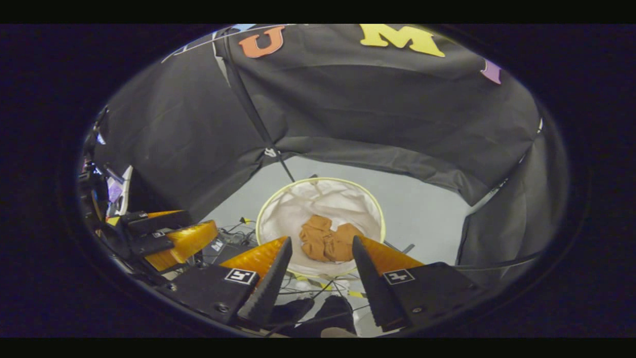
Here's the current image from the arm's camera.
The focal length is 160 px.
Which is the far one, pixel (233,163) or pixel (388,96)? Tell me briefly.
Depth comparison of pixel (233,163) and pixel (388,96): the farther is pixel (233,163).
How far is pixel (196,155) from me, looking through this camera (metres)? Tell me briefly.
The camera is separated from pixel (196,155) by 0.828 m.
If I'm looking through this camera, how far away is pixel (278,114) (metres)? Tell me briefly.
From the lens, pixel (278,114) is about 0.854 m away.
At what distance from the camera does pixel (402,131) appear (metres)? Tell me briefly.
Pixel (402,131) appears at a camera distance of 0.695 m.
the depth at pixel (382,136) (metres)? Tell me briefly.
Relative to the camera, pixel (382,136) sits at a depth of 0.796 m.
